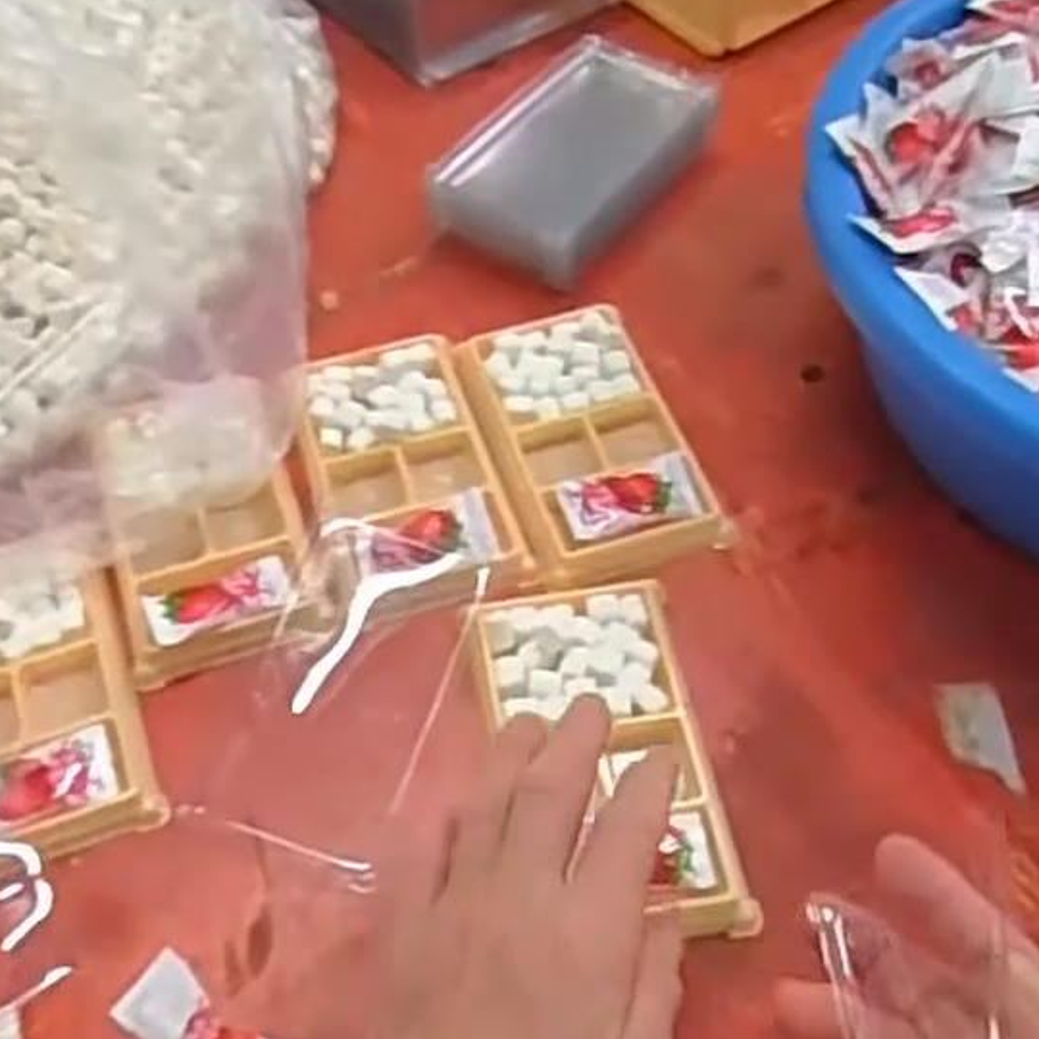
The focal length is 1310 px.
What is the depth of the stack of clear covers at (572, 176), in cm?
64.6
